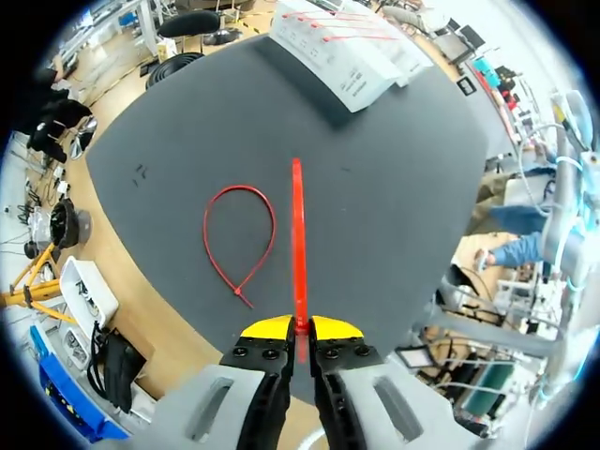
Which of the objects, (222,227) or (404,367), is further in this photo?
(404,367)

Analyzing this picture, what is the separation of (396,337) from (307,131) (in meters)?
0.410

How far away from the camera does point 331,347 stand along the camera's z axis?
0.222ft

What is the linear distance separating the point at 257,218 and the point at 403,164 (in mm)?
293

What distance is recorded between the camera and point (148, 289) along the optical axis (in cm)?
86.2

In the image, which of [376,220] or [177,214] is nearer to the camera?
[177,214]

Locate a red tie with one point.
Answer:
(298, 225)

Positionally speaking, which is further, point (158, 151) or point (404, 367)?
point (404, 367)

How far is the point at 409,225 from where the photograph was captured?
1.101 ft

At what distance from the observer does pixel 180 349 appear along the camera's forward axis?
2.935ft

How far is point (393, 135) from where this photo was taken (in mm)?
337

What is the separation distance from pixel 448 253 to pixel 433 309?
2.673 ft

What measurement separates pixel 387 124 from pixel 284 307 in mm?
386

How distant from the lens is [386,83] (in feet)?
0.760

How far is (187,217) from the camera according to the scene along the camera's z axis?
23.1 cm

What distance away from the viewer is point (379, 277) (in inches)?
12.25

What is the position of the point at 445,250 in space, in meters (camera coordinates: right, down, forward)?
(0.325, 0.043, 0.371)

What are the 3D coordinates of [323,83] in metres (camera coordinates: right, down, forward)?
(0.037, -0.280, 0.298)
